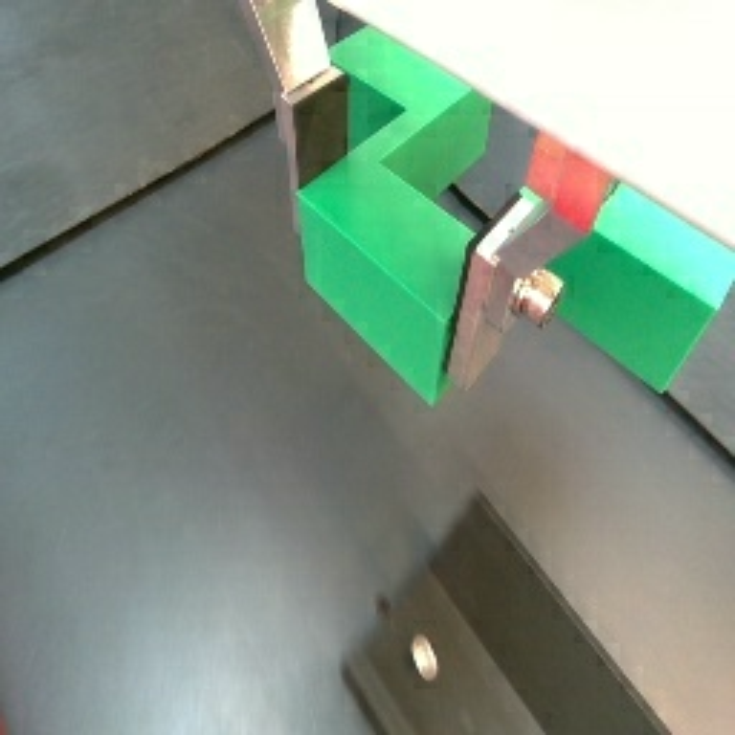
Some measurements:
Q1. does the surface at (423, 208) sit closer to the lens than the surface at (259, 64) does
Reply YES or NO.
A1. YES

Q2. What's the z-distance of the surface at (377, 455) from the camera (centimetres)? Just the number.
A2. 25.8

Q3. What's the distance to the surface at (35, 325) from the camera position (centimetres)? Just the number.
A3. 27.5

Q4. depth from camera for the surface at (495, 661)
(in centimetres) Just the number.
A4. 21.2

Q5. From the camera, how far is the surface at (122, 314) (centimetres)? Just the number.
A5. 28.3

